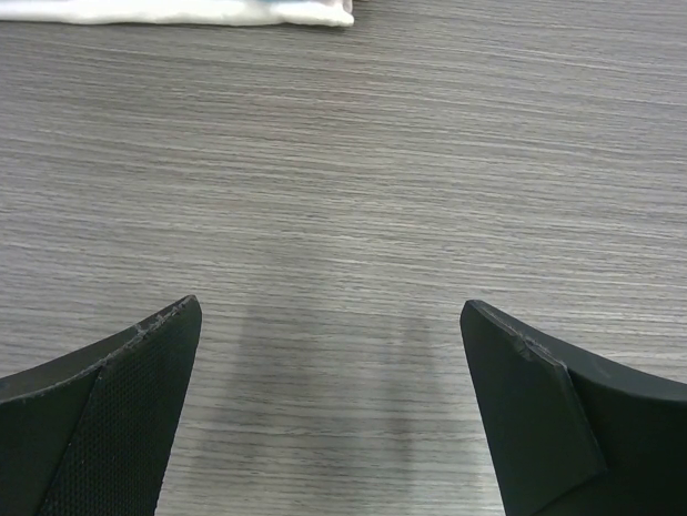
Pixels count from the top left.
The spot at pixel (531, 49) sits 26.6 centimeters from the camera.
The nearer to the camera, of the spot at pixel (271, 430) and the spot at pixel (297, 219), is the spot at pixel (271, 430).
The estimated depth of the spot at pixel (389, 21) from the camera is 26.9 centimeters.
The z-distance from the camera to the spot at pixel (69, 196) is 20.9 centimeters.
Relative to the camera, the spot at pixel (412, 420) sits at a depth of 17.9 centimeters.
The distance from the camera to the spot at pixel (410, 437) is 17.6 centimeters.
The spot at pixel (410, 437) and the spot at pixel (69, 196) sit about 19.3 centimeters from each other.
